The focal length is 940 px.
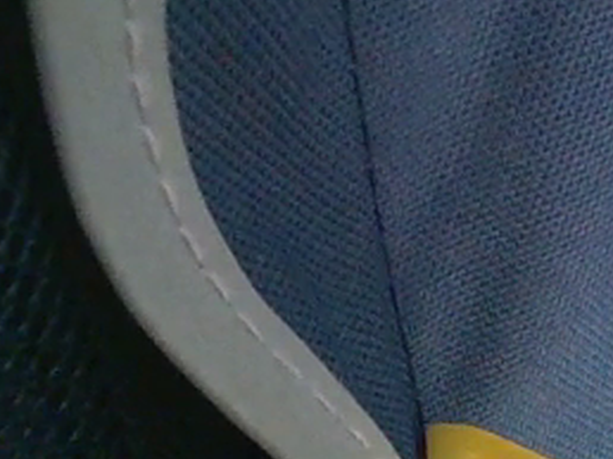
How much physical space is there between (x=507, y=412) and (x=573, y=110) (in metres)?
0.035

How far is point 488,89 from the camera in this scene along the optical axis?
100 millimetres

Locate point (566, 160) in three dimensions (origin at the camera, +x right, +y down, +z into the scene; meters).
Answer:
(0.030, -0.008, 0.105)

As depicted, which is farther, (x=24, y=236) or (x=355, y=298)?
(x=355, y=298)

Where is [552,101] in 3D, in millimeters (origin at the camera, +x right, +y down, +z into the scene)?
(28, -15, 104)

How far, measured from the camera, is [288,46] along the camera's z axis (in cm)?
7.5

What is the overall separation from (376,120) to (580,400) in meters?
0.046

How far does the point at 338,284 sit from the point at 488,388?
27 mm

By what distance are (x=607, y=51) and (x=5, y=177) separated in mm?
73

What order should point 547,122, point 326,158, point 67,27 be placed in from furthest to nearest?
1. point 547,122
2. point 326,158
3. point 67,27

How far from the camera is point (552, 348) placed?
4.23 inches

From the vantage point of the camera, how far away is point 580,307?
0.357ft

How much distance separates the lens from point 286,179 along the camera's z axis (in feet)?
0.255

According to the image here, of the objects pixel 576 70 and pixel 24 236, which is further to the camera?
pixel 576 70

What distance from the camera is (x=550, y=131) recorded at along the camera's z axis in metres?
0.104

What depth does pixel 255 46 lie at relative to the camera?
0.237ft

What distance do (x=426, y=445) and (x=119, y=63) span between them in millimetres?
50

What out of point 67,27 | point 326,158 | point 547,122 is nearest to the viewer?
point 67,27

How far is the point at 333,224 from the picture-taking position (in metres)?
0.084

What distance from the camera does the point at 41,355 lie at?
66mm

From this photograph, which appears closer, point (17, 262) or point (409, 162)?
point (17, 262)

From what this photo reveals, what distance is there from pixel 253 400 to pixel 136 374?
0.44 inches

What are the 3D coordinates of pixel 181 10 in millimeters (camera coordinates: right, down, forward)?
(-9, -15, 66)
